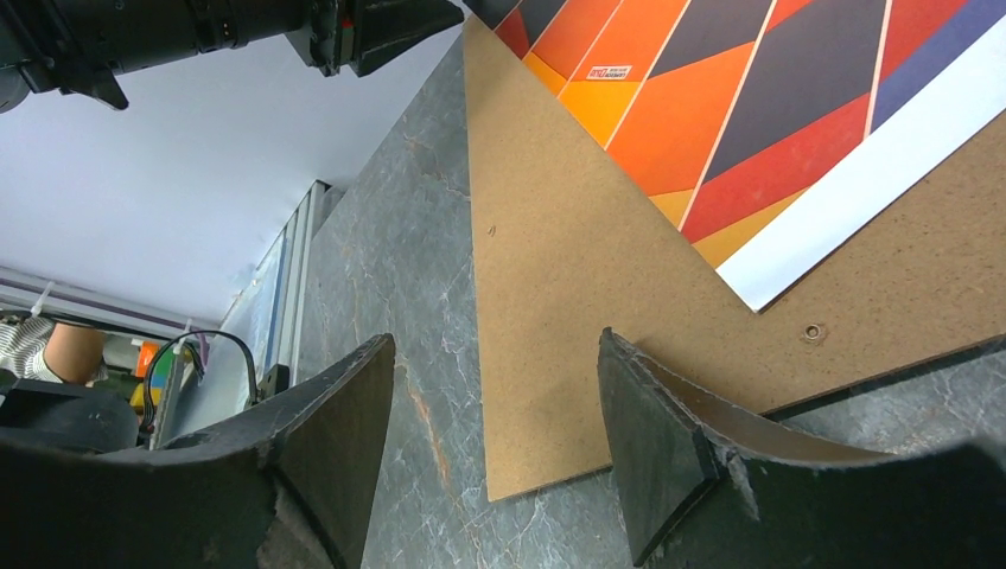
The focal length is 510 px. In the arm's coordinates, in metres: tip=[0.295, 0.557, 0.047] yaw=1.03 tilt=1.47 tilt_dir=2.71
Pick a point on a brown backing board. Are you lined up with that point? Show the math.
Brown backing board: pixel (589, 266)
Where the gripper would land if lowered straight down: (566, 372)
Error right in the image ≈ 0.013 m
Error up in the image ≈ 0.035 m
Image right, in the arm's axes = (cos(yaw), sin(yaw)) = (cos(1.03), sin(1.03)) = (0.515, 0.857)
Image up, in the arm's axes = (-sin(yaw), cos(yaw)) = (-0.857, 0.515)
Move = error right * image right + error up * image up = 0.013 * (0.515, 0.857) + 0.035 * (-0.857, 0.515) = (-0.023, 0.029) m
New position = tip + move = (0.295, 0.557) + (-0.023, 0.029) = (0.272, 0.586) m
Length of the move = sqrt((-0.023)^2 + 0.029^2) = 0.037 m
Lined up (within 0.02 m)? 0.037 >= 0.02, so no
